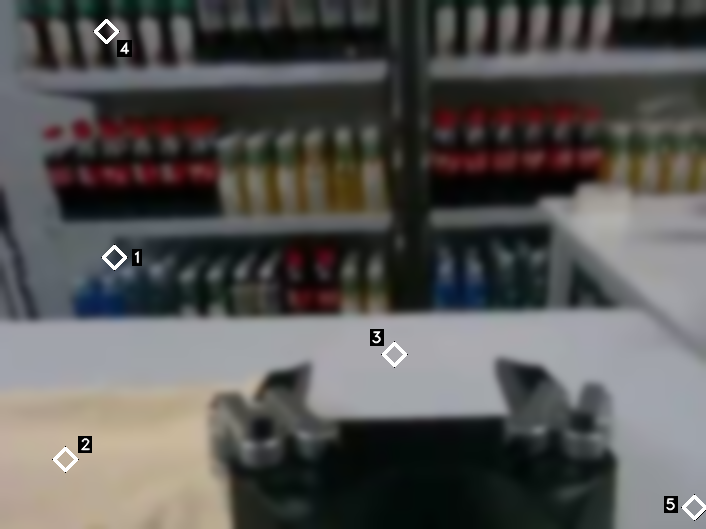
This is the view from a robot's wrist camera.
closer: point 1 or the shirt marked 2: the shirt marked 2
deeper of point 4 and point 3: point 4
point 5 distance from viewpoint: 24.5 centimetres
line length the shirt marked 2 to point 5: 37.9 centimetres
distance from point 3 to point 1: 136.2 centimetres
